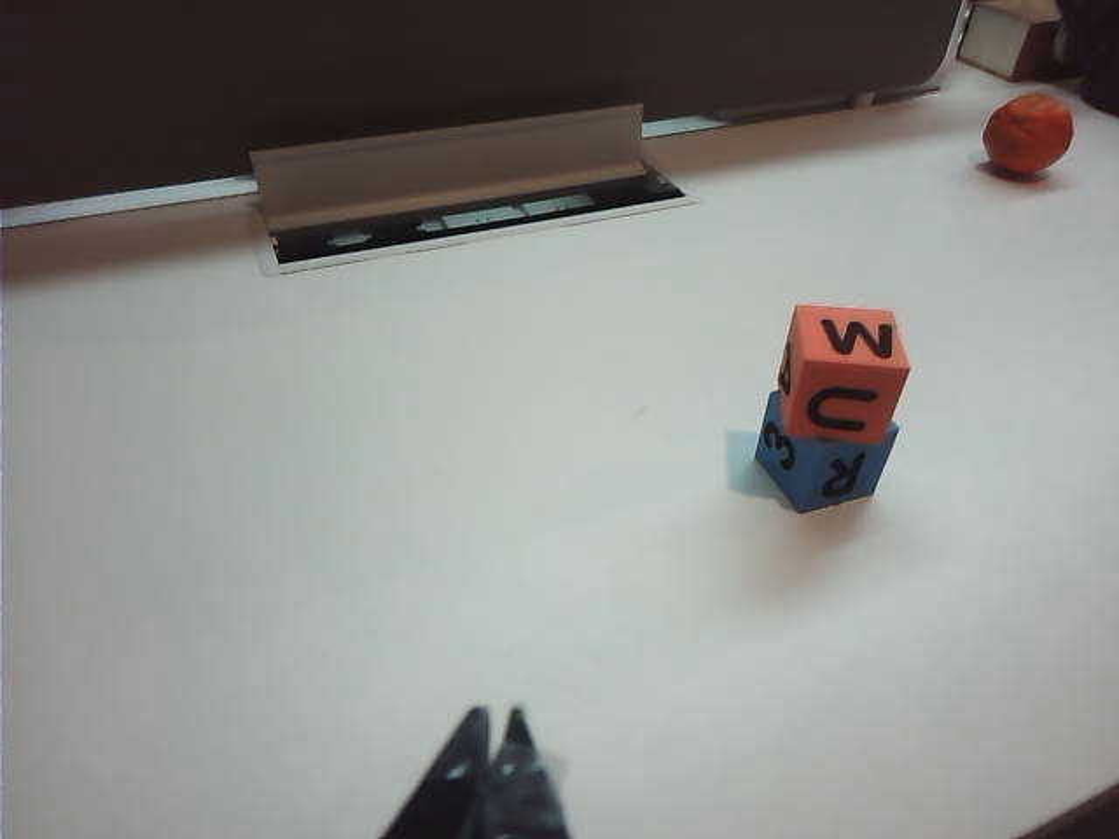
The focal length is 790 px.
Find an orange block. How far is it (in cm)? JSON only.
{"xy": [845, 366], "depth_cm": 38.5}
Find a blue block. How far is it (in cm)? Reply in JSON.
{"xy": [817, 472], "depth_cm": 42.6}
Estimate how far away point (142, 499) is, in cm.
44.1
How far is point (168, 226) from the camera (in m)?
0.68
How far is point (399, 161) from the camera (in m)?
0.72
